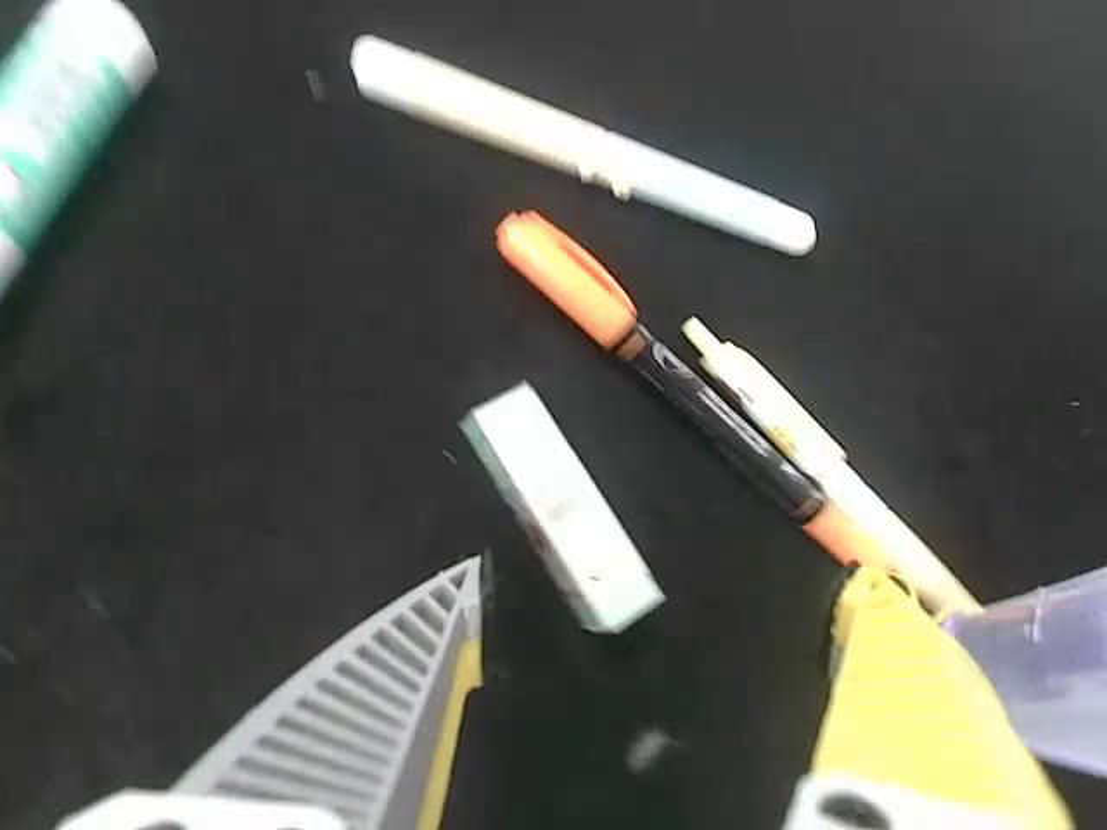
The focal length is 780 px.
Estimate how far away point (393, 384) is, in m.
0.200
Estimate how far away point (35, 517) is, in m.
0.166
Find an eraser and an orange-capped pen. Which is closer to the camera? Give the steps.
Eraser: pixel (561, 509), depth ≈ 19.0 cm
Orange-capped pen: pixel (665, 367), depth ≈ 21.6 cm
Comparison: 19.0 < 21.6
Closer: eraser
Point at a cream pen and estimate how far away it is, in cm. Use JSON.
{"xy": [799, 453], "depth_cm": 22.2}
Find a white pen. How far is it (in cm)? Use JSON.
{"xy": [578, 140], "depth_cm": 22.5}
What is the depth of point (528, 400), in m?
0.197
